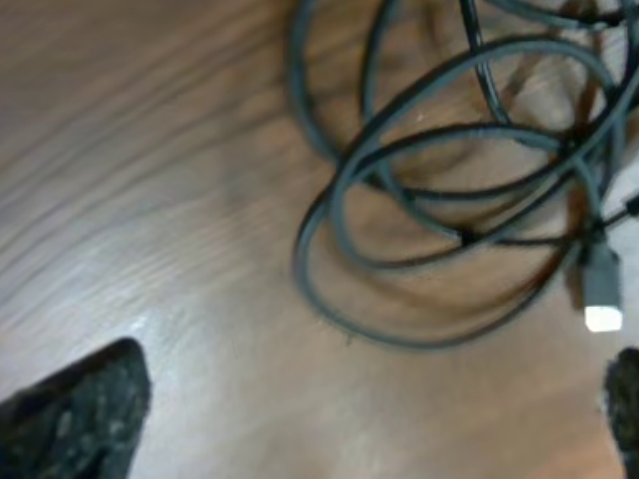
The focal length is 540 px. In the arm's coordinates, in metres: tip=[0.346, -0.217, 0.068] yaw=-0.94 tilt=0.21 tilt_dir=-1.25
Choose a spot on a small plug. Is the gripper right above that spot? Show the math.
Small plug: at (600, 264)
Spot straight below the gripper: (339, 183)
Offset right in the image ≈ 0.098 m
Offset up in the image ≈ -0.051 m
Image right, in the arm's axes = (cos(yaw), sin(yaw)) = (cos(-0.94), sin(-0.94)) = (0.590, -0.808)
Image up, in the arm's axes = (-sin(yaw), cos(yaw)) = (0.808, 0.590)
Move = offset right × image right + offset up × image up = 0.098 × (0.590, -0.808) + (-0.051) × (0.808, 0.590) = (0.017, -0.109) m
Target = tip + move = (0.346, -0.217) + (0.017, -0.109) = (0.363, -0.326) m
Length of the move = √(0.017² + (-0.109)²) = 0.110 m
Lined up (within 0.02 m)? 0.110 ≥ 0.02, so no
